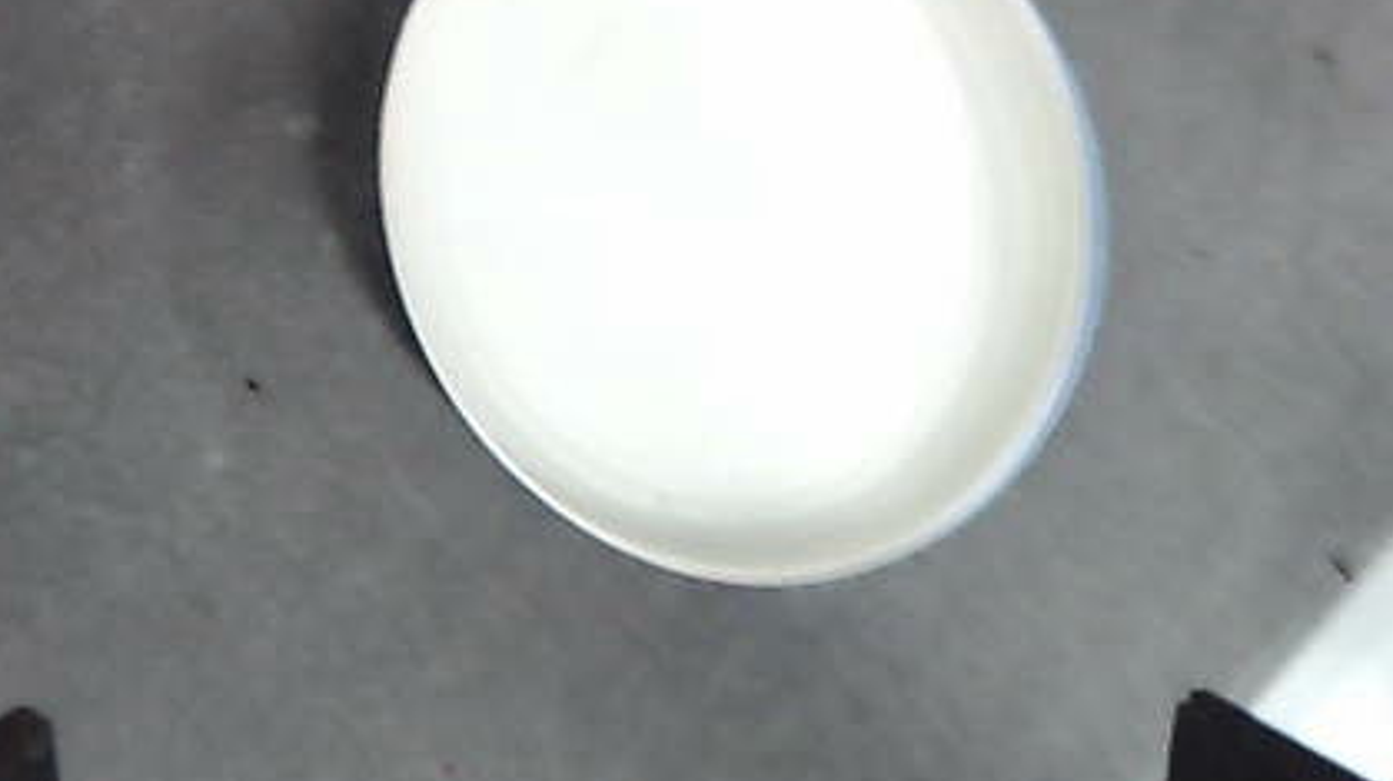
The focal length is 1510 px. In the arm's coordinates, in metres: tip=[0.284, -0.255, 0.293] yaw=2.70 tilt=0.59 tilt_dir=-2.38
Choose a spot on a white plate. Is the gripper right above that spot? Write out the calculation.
White plate: pixel (739, 171)
Spot straight below the gripper: (375, 697)
Error right in the picture ≈ 0.094 m
Error up in the picture ≈ 0.141 m
Picture right, in the arm's axes = (cos(yaw), sin(yaw)) = (cos(2.70), sin(2.70)) = (-0.904, 0.427)
Picture up, in the arm's axes = (-sin(yaw), cos(yaw)) = (-0.427, -0.904)
Move = error right × picture right + error up × picture up = 0.094 × (-0.904, 0.427) + 0.141 × (-0.427, -0.904) = (-0.145, -0.087) m
New position = tip + move = (0.284, -0.255) + (-0.145, -0.087) = (0.139, -0.342) m
Distance to move = √((-0.145)² + (-0.087)²) = 0.169 m
Lined up (within 0.02 m)? 0.169 ≥ 0.02, so no
